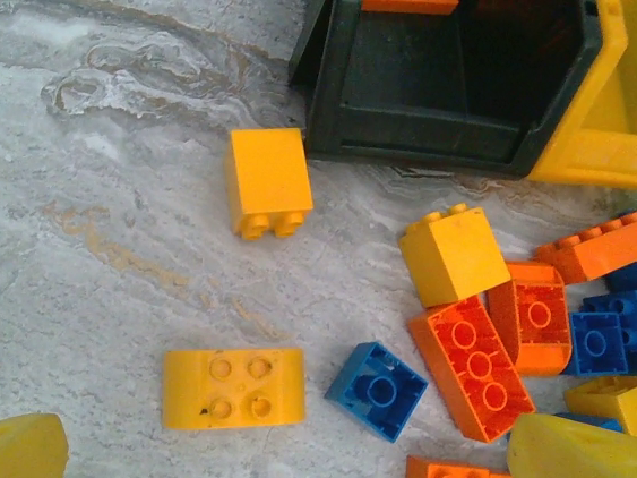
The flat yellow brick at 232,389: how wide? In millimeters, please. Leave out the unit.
31
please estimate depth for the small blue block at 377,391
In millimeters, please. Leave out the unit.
201
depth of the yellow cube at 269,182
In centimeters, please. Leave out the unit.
19.0
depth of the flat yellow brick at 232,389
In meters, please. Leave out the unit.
0.182
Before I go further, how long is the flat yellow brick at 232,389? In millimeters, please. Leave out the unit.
61
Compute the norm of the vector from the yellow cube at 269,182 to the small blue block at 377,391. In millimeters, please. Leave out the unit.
105
